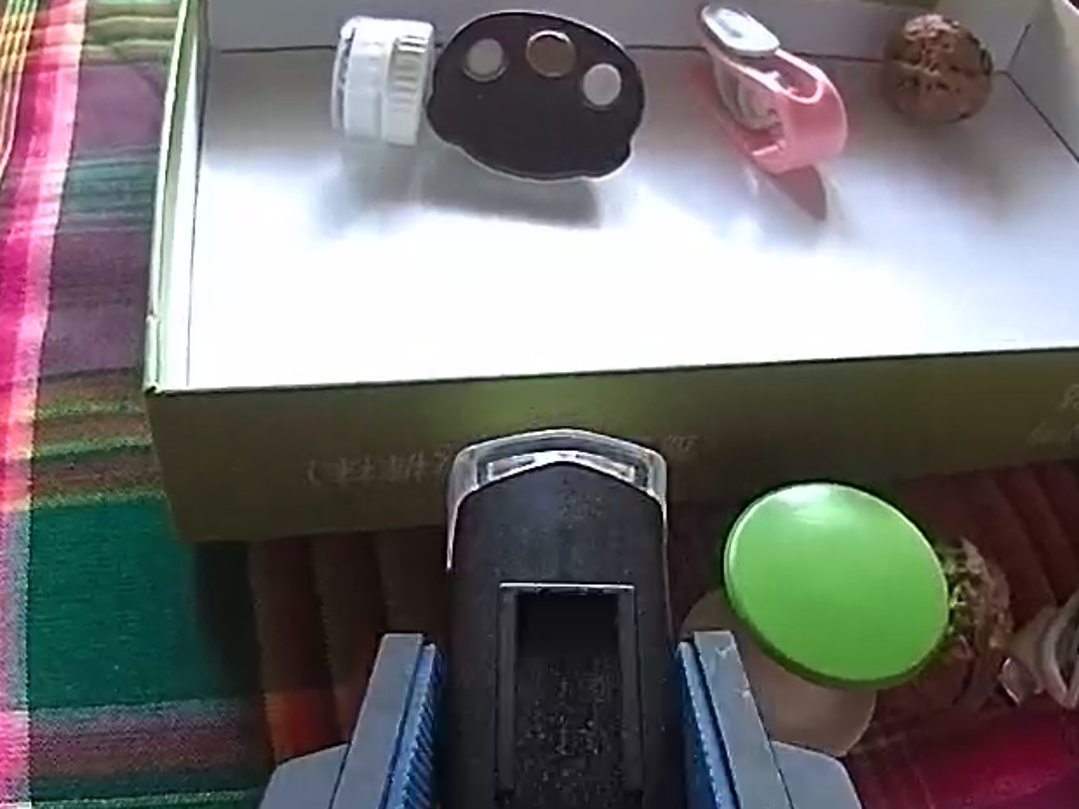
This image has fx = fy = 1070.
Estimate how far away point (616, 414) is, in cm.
15.7
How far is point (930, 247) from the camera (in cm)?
24.2
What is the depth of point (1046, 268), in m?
0.245
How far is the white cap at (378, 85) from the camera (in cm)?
23.1
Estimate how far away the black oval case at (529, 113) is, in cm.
23.7
